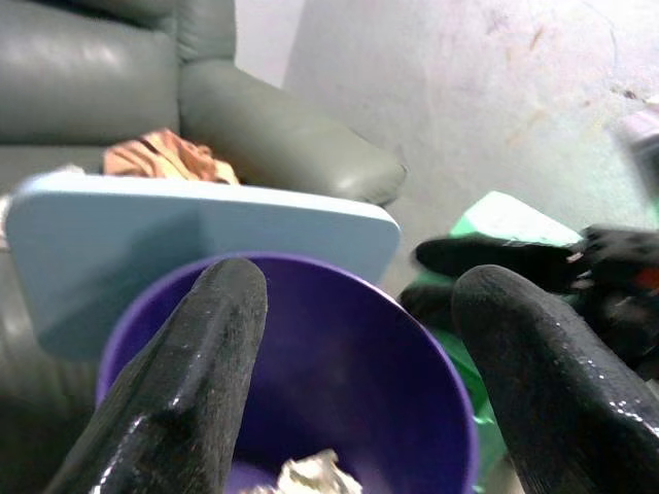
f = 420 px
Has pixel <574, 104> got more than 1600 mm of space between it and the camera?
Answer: no
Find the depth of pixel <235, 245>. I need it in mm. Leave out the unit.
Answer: 400
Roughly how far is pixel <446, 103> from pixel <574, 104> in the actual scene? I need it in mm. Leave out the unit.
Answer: 280
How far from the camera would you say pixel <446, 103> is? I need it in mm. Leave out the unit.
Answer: 1007
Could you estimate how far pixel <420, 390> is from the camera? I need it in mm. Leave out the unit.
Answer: 393
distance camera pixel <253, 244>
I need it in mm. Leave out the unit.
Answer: 409
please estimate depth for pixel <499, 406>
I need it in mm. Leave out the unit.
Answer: 84
